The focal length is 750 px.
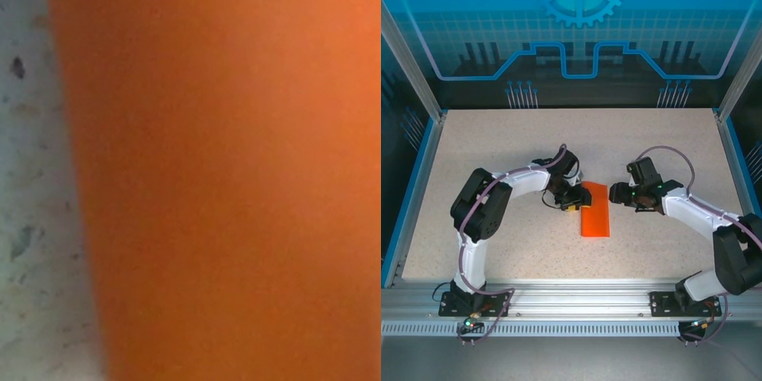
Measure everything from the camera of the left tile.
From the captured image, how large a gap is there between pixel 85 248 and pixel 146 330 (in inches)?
0.43

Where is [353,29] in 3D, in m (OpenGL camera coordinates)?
(0.015, 0.015, -0.072)

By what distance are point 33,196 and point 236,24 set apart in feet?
0.085

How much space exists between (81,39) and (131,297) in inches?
1.05

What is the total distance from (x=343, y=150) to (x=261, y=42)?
15 millimetres

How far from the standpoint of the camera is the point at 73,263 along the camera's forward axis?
0.079 meters

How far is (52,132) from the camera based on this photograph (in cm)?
7.3

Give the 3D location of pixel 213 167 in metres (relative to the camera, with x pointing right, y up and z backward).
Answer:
(0.002, 0.002, -0.071)

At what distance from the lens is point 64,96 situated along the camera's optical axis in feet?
0.238

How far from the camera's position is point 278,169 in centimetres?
7.3

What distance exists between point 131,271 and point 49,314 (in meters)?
0.011

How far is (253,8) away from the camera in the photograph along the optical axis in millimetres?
67

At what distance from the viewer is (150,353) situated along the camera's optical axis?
80 mm

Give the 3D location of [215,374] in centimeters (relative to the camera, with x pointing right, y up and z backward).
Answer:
(0.3, -2.0, -7.9)

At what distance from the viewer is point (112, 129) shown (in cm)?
7.1

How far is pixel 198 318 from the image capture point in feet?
0.251

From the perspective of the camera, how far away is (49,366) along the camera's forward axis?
82 mm
